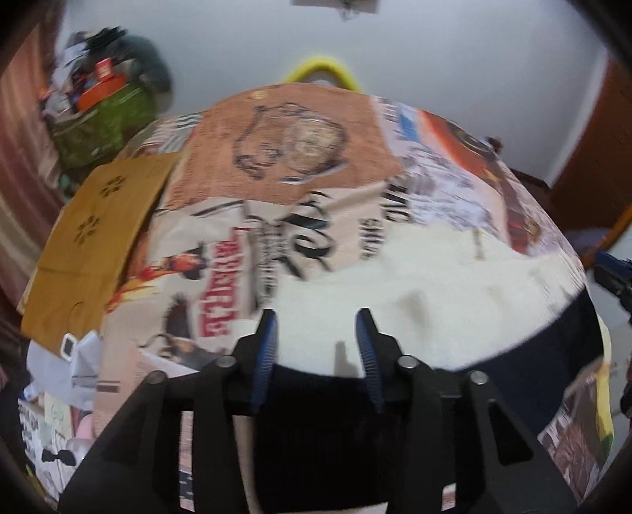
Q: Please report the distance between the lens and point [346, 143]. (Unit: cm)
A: 40.9 cm
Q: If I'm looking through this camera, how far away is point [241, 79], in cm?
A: 101.4 cm
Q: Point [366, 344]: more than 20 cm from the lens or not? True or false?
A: False
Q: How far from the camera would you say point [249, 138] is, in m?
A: 0.434 m
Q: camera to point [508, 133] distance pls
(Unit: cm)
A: 117.1 cm
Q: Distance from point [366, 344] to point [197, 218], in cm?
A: 30.9 cm
